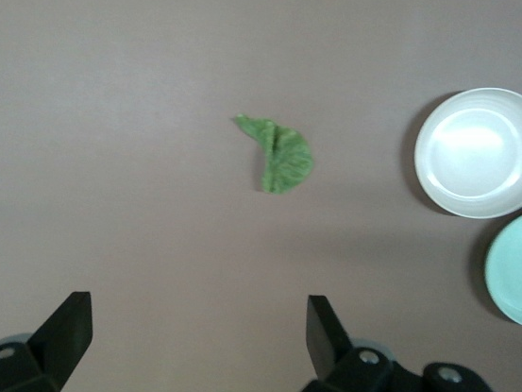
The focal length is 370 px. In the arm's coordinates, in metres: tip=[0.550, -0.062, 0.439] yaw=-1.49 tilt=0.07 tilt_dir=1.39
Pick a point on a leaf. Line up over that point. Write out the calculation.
Leaf: pixel (290, 161)
Spot straight below the gripper: (235, 193)
Offset right in the image ~ 0.088 m
Offset up in the image ~ 0.051 m
Image right, in the arm's axes = (cos(yaw), sin(yaw)) = (cos(-1.49), sin(-1.49)) = (0.081, -0.997)
Image up, in the arm's axes = (-sin(yaw), cos(yaw)) = (0.997, 0.081)
Move = offset right * image right + offset up * image up = 0.088 * (0.081, -0.997) + 0.051 * (0.997, 0.081) = (0.058, -0.084) m
Goal = tip + move = (0.550, -0.062) + (0.058, -0.084) = (0.608, -0.146) m
Distance to move = sqrt(0.058**2 + (-0.084)**2) = 0.102 m
Already lined up (within 0.02 m)? 0.102 >= 0.02, so no
